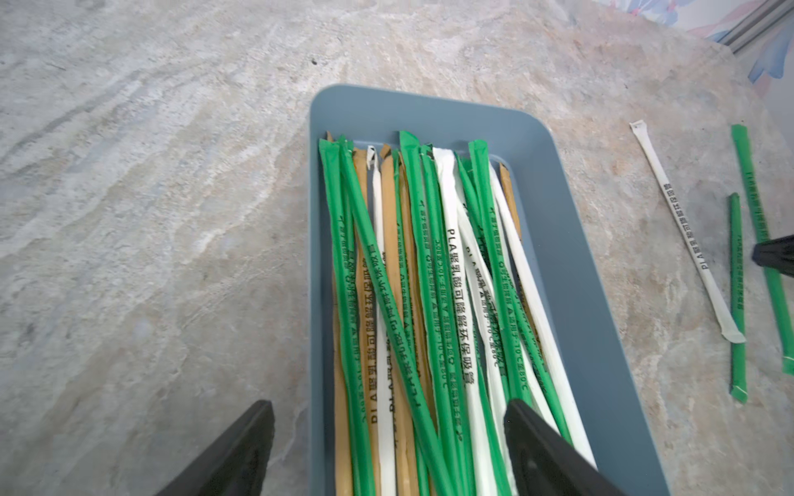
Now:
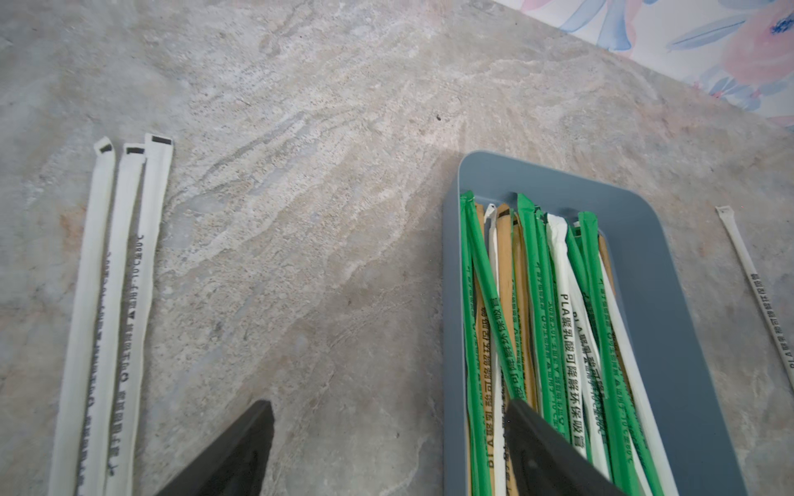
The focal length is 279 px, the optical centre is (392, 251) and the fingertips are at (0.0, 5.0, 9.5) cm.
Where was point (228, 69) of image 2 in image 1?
[33, 29]
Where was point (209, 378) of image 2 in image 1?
[20, 388]
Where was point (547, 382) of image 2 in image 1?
[433, 324]
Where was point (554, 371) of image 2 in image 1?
[442, 311]
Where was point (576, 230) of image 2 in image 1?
[466, 160]
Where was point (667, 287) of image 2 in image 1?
[562, 205]
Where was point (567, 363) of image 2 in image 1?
[455, 300]
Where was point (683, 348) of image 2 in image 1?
[579, 263]
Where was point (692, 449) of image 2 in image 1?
[591, 364]
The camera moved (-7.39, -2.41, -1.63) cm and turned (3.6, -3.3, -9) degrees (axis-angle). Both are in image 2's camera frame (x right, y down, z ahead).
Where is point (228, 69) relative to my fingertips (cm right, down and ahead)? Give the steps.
Same point in image 1: (33, 29)
Lens distortion: small
Without the rotation = (33, 29) rotated by (-3.6, 3.3, 9) degrees = (121, 23)
Shift in x = 121 - 228 = -107 px
Pixels from centre = 121 - 392 = -271 px
Depth = (focal length · move right - pixels from centre · move ahead) / shift = (279 · (-7.39) - (-271) · (-1.63)) / (-107) = (-2061.81 - 441.73) / (-107) = -2503.54 / (-107) = 23.4 cm
Right of the camera ≈ -13.7 cm
Down from the camera ≈ -14.4 cm
From the fingertips = (right, down, depth) - fingertips = (-13.7, -14.4, 23.4) - (0.0, 5.0, 9.5) = (-13.7, -19.4, 13.9) cm
If I closed now, would that point be between the fingertips? no
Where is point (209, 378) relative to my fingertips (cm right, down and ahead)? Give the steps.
Same point in image 1: (20, 388)
Lens distortion: small
Without the rotation = (20, 388) rotated by (-3.6, 3.3, 9) degrees = (36, 343)
Shift in x = 36 - 209 = -173 px
Pixels from centre = 36 - 392 = -356 px
Depth = (focal length · move right - pixels from centre · move ahead) / shift = (279 · (-7.39) - (-356) · (-1.63)) / (-173) = (-2061.81 - 580.28) / (-173) = -2642.09 / (-173) = 15.3 cm
Right of the camera ≈ -10.0 cm
Down from the camera ≈ 6.5 cm
From the fingertips = (right, down, depth) - fingertips = (-10.0, 6.5, 15.3) - (0.0, 5.0, 9.5) = (-10.0, 1.5, 5.8) cm
If I closed now, would that point be between the fingertips? no
